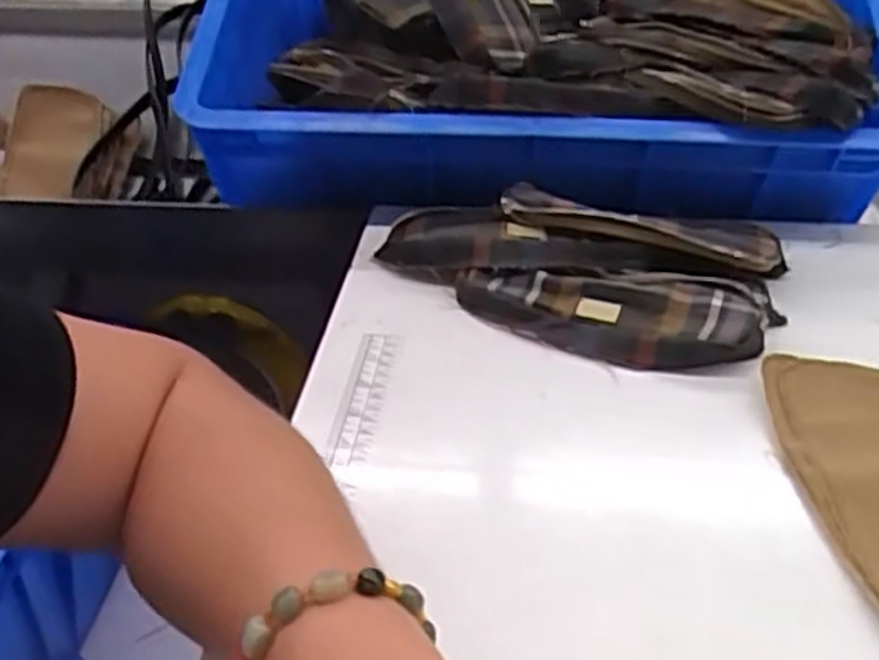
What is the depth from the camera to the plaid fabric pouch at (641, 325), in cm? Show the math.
Edge pixels: (470, 313), (785, 317)
Physical size parallel to the image plane ~ 19.1 cm
Size in the image = sqrt((785 - 470)**2 + (317 - 313)**2) = 315 px
Focal length ~ 880 px
Distance = focal length * physical size / size in the image = 880 * 19.1 / 315 = 53.4 cm
